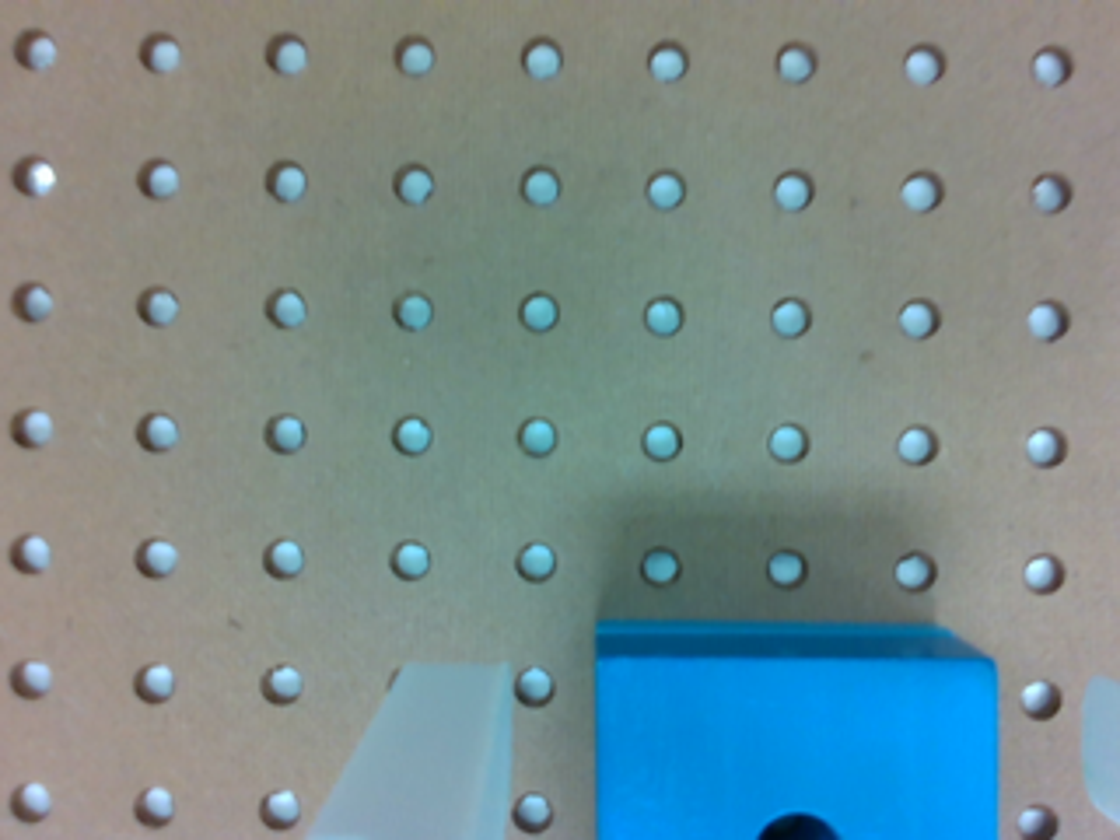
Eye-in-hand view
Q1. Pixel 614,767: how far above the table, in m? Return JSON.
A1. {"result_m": 0.029}

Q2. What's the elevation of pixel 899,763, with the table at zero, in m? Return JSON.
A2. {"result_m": 0.029}

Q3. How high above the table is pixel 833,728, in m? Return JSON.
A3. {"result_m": 0.029}

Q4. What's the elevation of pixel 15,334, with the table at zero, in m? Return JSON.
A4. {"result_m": 0.000}

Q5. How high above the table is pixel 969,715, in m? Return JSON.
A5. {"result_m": 0.029}

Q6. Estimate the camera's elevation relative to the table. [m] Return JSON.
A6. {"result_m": 0.211}

